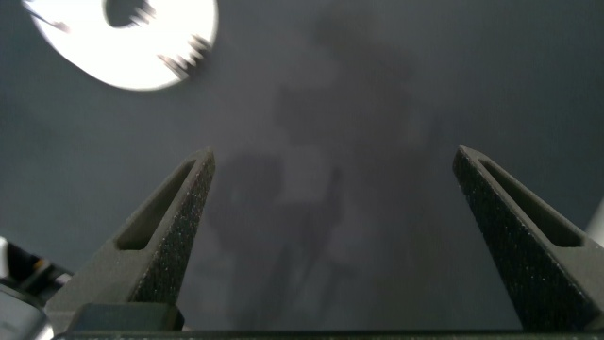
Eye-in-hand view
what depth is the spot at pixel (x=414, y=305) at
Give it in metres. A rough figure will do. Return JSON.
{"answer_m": 0.34}

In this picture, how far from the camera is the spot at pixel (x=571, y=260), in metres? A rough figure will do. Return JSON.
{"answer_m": 0.07}

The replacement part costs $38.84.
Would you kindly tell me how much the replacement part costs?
$38.84

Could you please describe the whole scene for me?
Two dark gripper fingers reach in from the lower left and lower right over a dark, mostly empty surface. A blurry white round object with a dark hole in it is partly in view at the top left. Part of a shiny black and white item shows at the lower left edge.

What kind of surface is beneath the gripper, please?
A plain, dark grey surface

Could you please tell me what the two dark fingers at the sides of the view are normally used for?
They are normally used for gripping and picking up objects.

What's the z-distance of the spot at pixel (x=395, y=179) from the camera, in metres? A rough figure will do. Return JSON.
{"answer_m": 0.32}

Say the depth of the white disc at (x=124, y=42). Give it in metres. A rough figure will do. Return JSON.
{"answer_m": 0.27}

